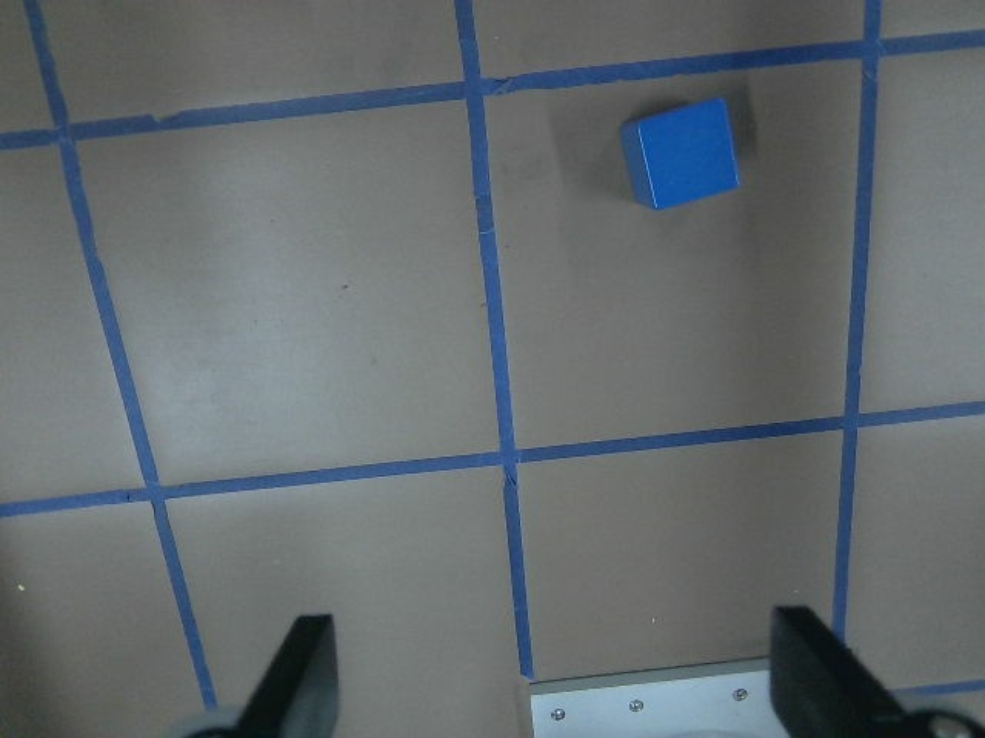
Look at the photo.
**Question:** the 3d offset from hand to the block in hand frame
**Answer:** 8.8 centimeters to the right, 15.1 centimeters up, 24.9 centimeters forward

